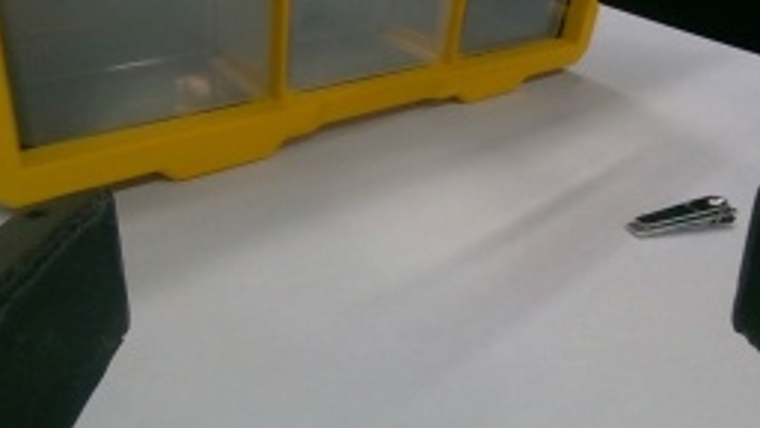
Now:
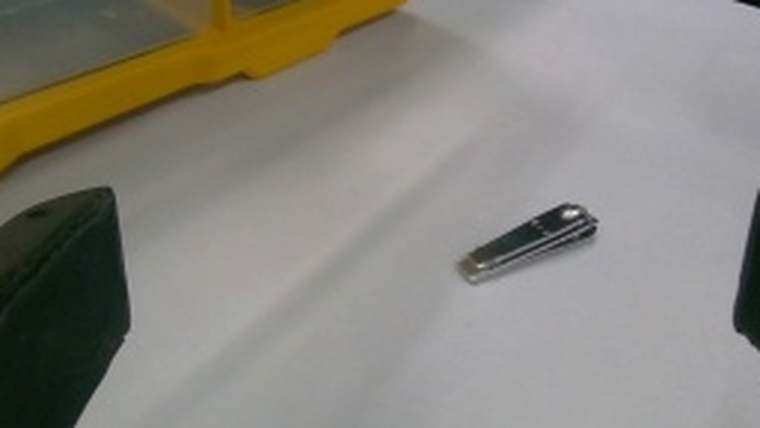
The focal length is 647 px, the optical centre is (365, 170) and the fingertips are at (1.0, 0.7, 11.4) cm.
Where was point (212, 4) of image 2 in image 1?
[445, 43]
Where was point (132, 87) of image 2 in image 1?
[387, 93]
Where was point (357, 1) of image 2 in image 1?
[540, 56]
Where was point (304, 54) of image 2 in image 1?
[498, 91]
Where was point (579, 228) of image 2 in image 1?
[721, 213]
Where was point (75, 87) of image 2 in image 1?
[357, 86]
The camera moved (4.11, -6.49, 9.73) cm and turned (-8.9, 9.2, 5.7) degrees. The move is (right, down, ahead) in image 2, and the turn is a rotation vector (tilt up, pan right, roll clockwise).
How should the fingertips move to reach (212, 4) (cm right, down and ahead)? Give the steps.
Same point in image 1: (445, 43)
Lens distortion: small
Without the rotation = (445, 43) rotated by (8.9, -9.2, -5.7) degrees = (323, -67)
Shift in x = 323 - 212 = 111 px
Pixels from centre = 323 - 365 = -42 px
Depth = (focal length * move right - pixels from centre * move ahead) / shift = (647 * 4.11 - (-42) * 9.73) / 111 = (2659.17 - (-408.66)) / 111 = 3067.83 / 111 = 27.6 cm
Right of the camera = (x - centre x) * depth / focal length = (212 - 365) * 27.6 / 647 = -6.5 cm
Down from the camera = (y - centre y) * depth / focal length = (4 - 170) * 27.6 / 647 = -7.1 cm
Offset = (right, down, depth) - fingertips = (-6.5, -7.1, 27.6) - (1.0, 0.7, 11.4) = (-7.5, -7.8, 16.2) cm
If I closed now, would that point be between the fingertips? no
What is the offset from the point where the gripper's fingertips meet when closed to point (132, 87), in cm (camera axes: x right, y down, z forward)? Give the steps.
Same point in image 1: (387, 93)
Lens distortion: small
Without the rotation = (387, 93) rotated by (8.9, -9.2, -5.7) degrees = (268, -9)
Shift in x = 268 - 132 = 136 px
Pixels from centre = 268 - 365 = -97 px
Depth = (focal length * move right - pixels from centre * move ahead) / shift = (647 * 4.11 - (-97) * 9.73) / 136 = (2659.17 - (-943.81)) / 136 = 3602.98 / 136 = 26.5 cm
Right of the camera = (x - centre x) * depth / focal length = (132 - 365) * 26.5 / 647 = -9.5 cm
Down from the camera = (y - centre y) * depth / focal length = (87 - 170) * 26.5 / 647 = -3.4 cm
Offset = (right, down, depth) - fingertips = (-9.5, -3.4, 26.5) - (1.0, 0.7, 11.4) = (-10.5, -4.1, 15.1) cm
If I closed now, would that point be between the fingertips? no
